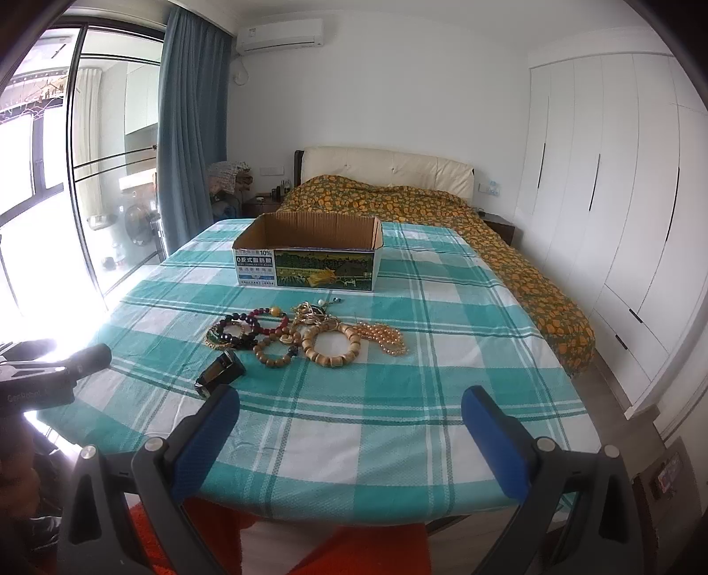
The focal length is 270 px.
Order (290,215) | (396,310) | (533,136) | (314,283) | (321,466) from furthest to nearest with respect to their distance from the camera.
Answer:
1. (533,136)
2. (290,215)
3. (314,283)
4. (396,310)
5. (321,466)

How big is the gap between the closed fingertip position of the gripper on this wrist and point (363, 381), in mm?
213

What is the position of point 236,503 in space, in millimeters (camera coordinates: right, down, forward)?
(-108, 190, 193)

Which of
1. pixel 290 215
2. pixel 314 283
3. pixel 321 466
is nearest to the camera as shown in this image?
pixel 321 466

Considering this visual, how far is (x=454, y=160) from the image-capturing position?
2.275 metres

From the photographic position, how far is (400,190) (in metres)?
2.216

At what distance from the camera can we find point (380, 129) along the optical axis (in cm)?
217.5

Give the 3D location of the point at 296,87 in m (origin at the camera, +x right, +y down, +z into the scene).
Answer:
(-0.507, -2.097, 1.956)

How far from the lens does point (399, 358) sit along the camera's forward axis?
0.370 meters

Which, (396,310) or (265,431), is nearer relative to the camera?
(265,431)

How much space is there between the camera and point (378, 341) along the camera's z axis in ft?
1.282

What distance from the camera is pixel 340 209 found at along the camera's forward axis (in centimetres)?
205.4

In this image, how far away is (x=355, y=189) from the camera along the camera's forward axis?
2.173m

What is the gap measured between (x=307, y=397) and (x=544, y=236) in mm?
2646

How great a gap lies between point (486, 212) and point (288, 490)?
3.015 m

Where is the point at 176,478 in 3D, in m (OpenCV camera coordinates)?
(-0.050, 0.051, 0.055)

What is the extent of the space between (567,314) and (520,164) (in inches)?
84.78

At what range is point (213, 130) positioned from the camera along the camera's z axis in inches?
79.19

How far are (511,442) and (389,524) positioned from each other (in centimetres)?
21.2

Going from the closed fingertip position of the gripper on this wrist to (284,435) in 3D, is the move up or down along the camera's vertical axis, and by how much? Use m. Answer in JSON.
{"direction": "down", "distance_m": 0.101}

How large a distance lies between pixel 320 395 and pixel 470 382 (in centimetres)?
19.9

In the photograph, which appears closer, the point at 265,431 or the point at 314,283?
the point at 265,431

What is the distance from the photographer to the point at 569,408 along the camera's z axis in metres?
0.272

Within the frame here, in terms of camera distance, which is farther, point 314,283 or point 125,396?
point 314,283

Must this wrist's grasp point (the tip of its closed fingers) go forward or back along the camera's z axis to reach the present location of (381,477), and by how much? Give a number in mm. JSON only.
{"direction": "forward", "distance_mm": 96}

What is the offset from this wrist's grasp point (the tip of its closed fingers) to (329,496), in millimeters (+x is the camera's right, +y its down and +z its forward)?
(-19, 140, 78)

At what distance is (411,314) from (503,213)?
2814 millimetres
